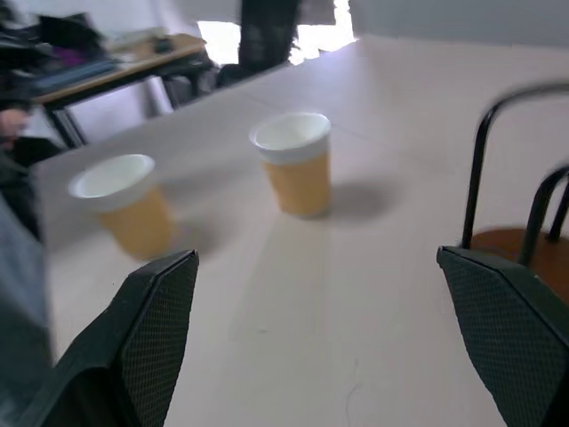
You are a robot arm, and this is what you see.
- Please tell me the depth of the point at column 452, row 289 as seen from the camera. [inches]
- About 3.8 in.
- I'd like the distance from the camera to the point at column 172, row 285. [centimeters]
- About 8.0 cm.
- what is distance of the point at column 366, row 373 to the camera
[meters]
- About 0.213 m.
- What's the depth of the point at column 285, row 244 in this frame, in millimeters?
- About 324 mm.
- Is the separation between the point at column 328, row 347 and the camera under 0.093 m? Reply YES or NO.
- NO.
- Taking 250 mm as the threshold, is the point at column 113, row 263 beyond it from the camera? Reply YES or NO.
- YES.
